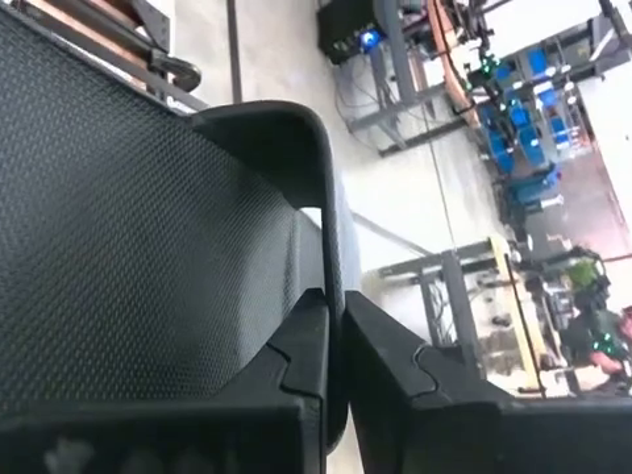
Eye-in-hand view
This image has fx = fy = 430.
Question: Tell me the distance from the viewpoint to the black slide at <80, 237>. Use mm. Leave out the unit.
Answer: 102

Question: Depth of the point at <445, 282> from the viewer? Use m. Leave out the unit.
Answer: 2.844

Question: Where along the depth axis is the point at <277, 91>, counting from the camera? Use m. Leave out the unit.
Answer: 2.554

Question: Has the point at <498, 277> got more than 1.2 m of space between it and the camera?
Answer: Yes

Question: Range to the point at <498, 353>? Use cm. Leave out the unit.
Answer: 284.6

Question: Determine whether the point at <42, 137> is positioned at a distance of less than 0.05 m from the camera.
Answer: No

